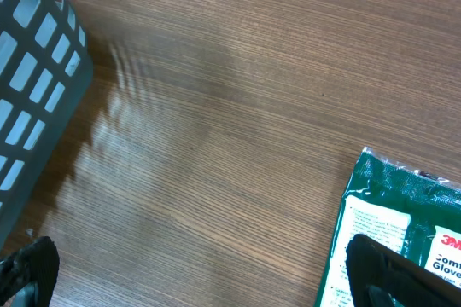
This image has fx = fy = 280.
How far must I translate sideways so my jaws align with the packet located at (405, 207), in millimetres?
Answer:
173 millimetres right
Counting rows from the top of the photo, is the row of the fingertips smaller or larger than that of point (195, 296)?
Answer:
smaller
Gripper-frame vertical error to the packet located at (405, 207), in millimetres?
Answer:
71 millimetres down
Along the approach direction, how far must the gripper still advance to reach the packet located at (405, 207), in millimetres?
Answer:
120 millimetres
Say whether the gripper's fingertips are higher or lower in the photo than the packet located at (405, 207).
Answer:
lower
